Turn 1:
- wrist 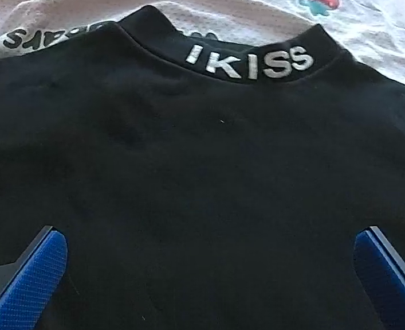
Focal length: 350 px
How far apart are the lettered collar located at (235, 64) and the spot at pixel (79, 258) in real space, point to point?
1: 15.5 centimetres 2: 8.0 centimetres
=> 1
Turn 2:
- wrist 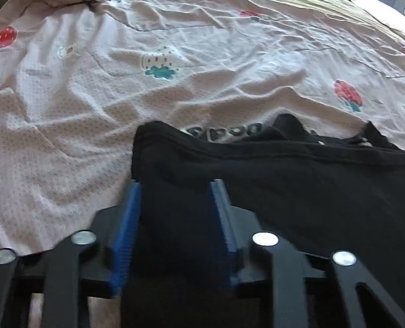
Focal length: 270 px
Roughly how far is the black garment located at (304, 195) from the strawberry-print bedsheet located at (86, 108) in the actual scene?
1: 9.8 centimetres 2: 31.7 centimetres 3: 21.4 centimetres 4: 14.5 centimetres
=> 3
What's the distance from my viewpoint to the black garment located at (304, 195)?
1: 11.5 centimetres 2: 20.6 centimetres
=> 2
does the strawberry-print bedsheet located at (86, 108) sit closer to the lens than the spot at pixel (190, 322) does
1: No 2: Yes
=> 1
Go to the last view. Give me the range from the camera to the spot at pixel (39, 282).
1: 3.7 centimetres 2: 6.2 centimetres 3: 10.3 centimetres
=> 2
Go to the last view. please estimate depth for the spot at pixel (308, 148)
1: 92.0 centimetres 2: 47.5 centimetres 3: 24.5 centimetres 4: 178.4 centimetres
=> 3
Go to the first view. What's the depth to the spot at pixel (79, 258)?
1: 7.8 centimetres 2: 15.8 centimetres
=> 2
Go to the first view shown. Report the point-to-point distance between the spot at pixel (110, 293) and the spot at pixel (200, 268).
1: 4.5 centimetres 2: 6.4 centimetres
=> 1
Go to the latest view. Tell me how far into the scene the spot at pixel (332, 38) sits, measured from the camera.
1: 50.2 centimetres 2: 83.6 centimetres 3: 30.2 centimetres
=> 1
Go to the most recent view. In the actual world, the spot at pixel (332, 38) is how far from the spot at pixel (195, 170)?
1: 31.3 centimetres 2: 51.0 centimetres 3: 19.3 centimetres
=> 2
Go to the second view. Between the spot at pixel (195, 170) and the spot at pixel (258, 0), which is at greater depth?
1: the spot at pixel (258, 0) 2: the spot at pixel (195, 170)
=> 1
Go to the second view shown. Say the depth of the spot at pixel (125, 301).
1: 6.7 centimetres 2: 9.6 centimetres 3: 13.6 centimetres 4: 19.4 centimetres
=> 3
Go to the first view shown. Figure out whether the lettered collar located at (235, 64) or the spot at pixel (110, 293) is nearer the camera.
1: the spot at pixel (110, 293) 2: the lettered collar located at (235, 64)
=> 1
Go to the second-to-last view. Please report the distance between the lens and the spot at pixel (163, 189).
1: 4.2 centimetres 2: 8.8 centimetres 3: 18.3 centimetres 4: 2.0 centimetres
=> 3
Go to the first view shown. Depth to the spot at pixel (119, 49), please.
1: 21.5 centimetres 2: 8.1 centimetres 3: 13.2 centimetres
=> 1
